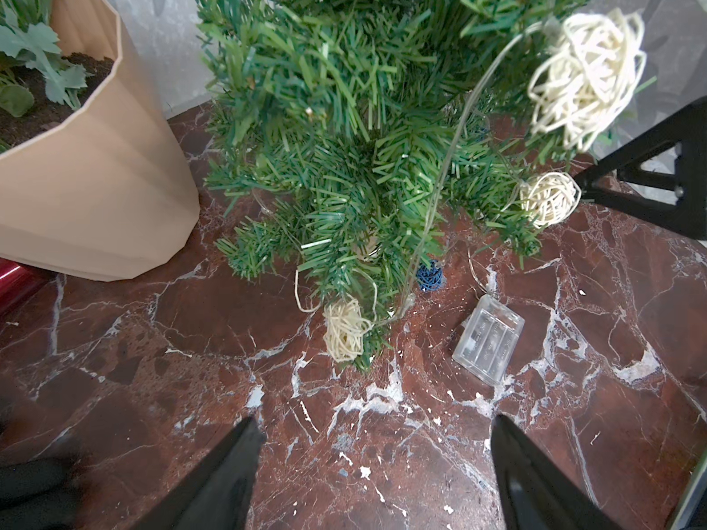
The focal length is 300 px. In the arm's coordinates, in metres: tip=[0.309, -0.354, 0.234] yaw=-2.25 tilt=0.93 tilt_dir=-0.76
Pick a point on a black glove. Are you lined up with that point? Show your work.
Black glove: at (17, 497)
Spot straight below the gripper: (350, 424)
Offset right in the picture: about -0.265 m
Offset up in the picture: about -0.047 m
Picture right, in the arm's axes = (cos(yaw), sin(yaw)) = (cos(-2.25), sin(-2.25)) = (-0.628, -0.778)
Picture up, in the arm's axes = (-sin(yaw), cos(yaw)) = (0.778, -0.628)
Move = offset right * picture right + offset up * picture up = -0.265 * (-0.628, -0.778) + (-0.047) * (0.778, -0.628) = (0.130, 0.236) m
New position = tip + move = (0.309, -0.354) + (0.130, 0.236) = (0.439, -0.118) m
Distance to move = sqrt(0.130^2 + 0.236^2) = 0.269 m
Lined up (within 0.02 m)? 0.269 >= 0.02, so no
